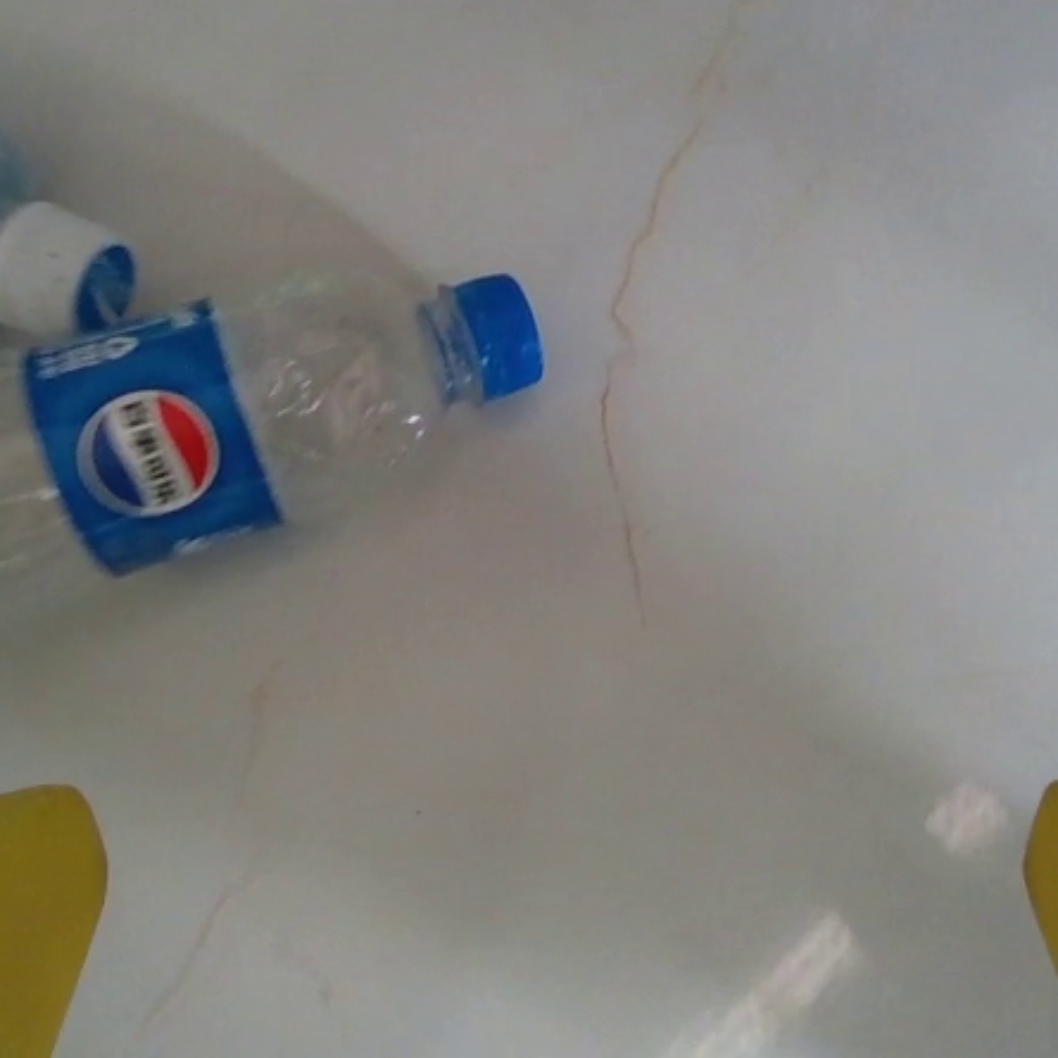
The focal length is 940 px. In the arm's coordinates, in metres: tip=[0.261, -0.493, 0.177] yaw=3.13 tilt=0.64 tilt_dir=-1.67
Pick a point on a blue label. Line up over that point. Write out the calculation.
Blue label: pixel (141, 426)
Where the gripper would land: (523, 733)
Gap right in the image ≈ -0.081 m
Gap up in the image ≈ 0.067 m
Image right, in the arm's axes = (cos(yaw), sin(yaw)) = (cos(3.13), sin(3.13)) = (-1.000, 0.012)
Image up, in the arm's axes = (-sin(yaw), cos(yaw)) = (-0.012, -1.000)
Move = gap right × image right + gap up × image up = -0.081 × (-1.000, 0.012) + 0.067 × (-0.012, -1.000) = (0.080, -0.068) m
Goal = tip + move = (0.261, -0.493) + (0.080, -0.068) = (0.341, -0.561) m
Length of the move = √(0.080² + (-0.068)²) = 0.105 m
Lined up before moving (within 0.02 m)? 0.105 ≥ 0.02, so no
